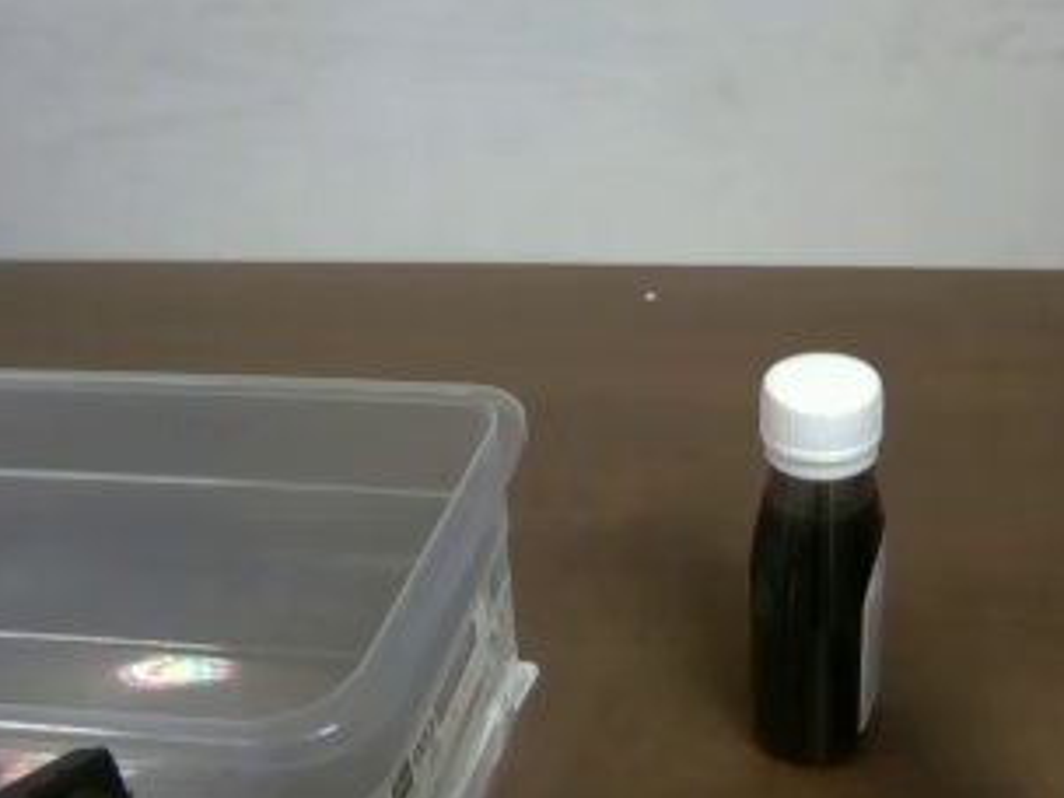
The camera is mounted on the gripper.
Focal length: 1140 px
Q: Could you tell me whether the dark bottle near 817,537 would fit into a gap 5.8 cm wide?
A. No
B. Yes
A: B
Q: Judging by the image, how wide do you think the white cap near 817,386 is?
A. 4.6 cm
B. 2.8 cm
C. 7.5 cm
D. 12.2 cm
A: B
